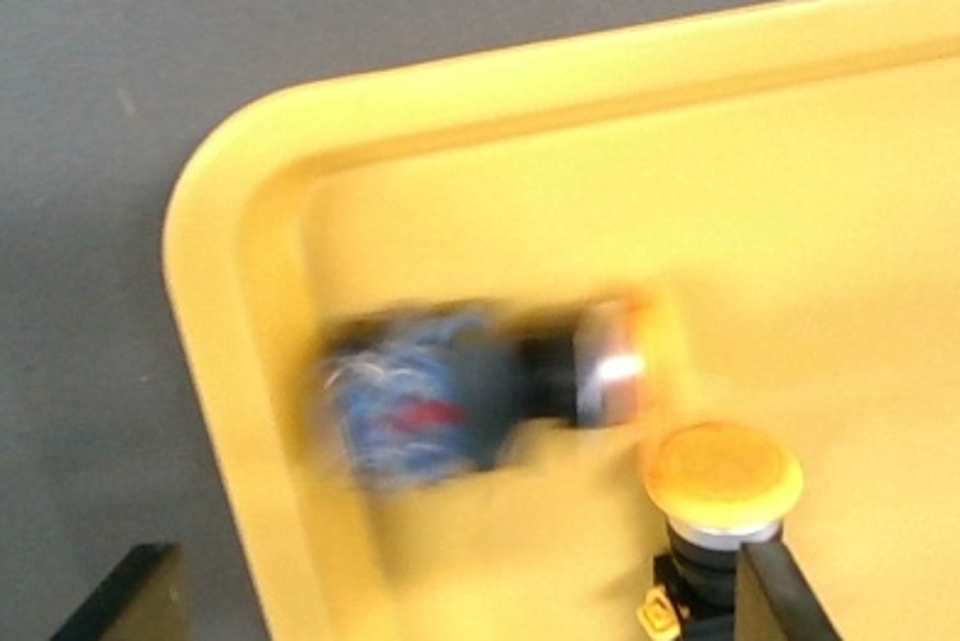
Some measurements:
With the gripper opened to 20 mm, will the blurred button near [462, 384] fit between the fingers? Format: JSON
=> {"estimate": false}
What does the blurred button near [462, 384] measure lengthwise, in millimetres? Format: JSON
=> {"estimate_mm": 77}
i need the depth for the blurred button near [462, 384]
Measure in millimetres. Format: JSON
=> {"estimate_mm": 222}
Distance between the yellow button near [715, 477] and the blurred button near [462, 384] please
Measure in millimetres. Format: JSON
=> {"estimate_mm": 68}
